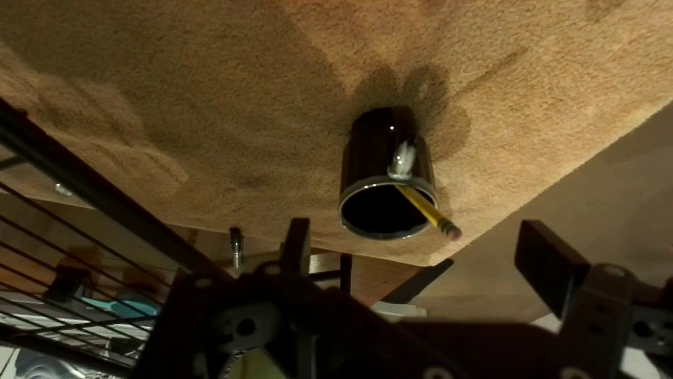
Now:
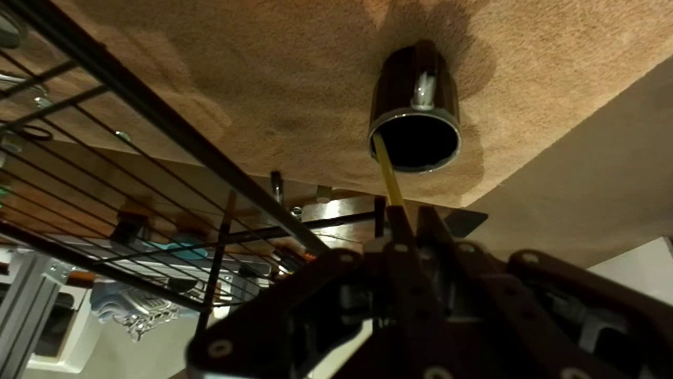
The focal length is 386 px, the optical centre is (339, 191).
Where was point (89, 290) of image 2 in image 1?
[17, 351]
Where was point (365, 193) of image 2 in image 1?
[331, 251]
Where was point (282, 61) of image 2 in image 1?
[245, 119]
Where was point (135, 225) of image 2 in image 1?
[74, 282]
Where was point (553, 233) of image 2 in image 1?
[515, 279]
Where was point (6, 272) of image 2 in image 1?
out of view
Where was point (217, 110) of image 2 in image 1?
[173, 164]
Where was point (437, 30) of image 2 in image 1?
[407, 96]
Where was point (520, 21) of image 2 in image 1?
[489, 91]
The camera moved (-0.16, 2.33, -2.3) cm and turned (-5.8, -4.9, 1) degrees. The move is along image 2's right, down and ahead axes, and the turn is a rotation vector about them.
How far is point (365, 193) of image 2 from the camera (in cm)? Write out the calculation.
Same point in image 1: (331, 251)
Lens distortion: small
Without the rotation = (331, 251) rotated by (5.8, 4.9, -1) degrees = (365, 211)
Shift in y = 211 − 193 = 18 px
Pixels from centre = 211 − 191 = 20 px
Depth = (focal length × move down − pixels from centre × move ahead) ÷ shift = (386 × 2.33 − 20 × (-2.3)) ÷ 18 = (899.38 − (-46)) ÷ 18 = 945.38 ÷ 18 = 52.5 cm
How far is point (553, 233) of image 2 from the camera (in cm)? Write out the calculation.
Same point in image 1: (515, 279)
Lens distortion: small
Without the rotation = (515, 279) rotated by (5.8, 4.9, -1) degrees = (554, 238)
Shift in y = 238 − 233 = 5 px, too small to triangulate
Depth ≈ 207.9 cm
